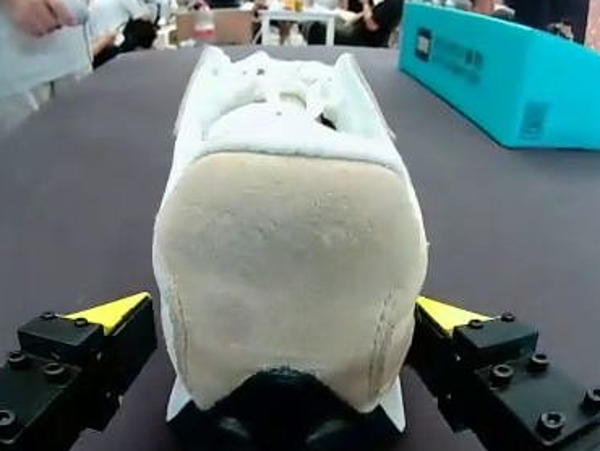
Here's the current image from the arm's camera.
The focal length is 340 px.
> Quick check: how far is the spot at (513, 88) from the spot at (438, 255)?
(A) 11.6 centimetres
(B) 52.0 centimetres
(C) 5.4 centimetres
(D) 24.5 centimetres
(D)
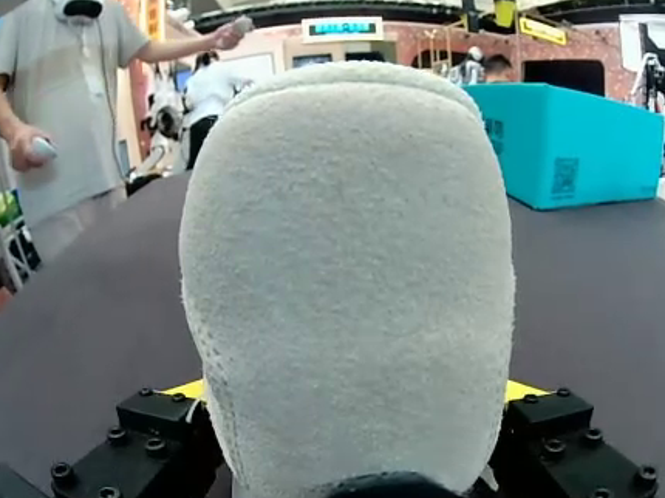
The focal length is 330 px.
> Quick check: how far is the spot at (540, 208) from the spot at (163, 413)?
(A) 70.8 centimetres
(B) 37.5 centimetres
(B)
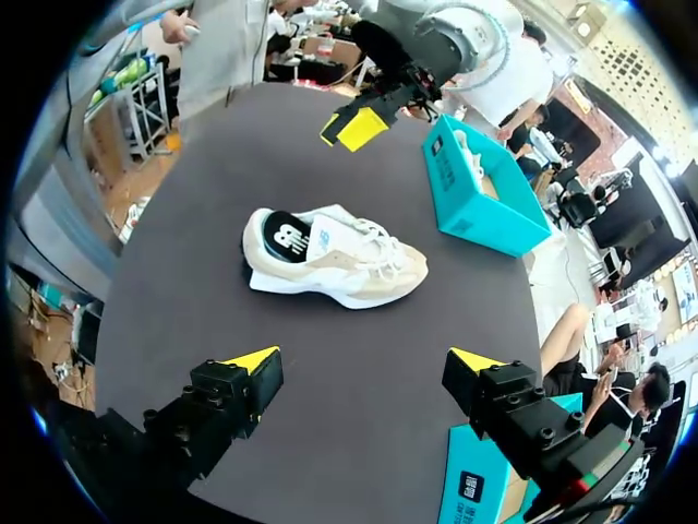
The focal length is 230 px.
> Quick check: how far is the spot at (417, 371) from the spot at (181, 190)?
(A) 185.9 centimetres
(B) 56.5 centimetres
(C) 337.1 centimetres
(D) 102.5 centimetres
(B)
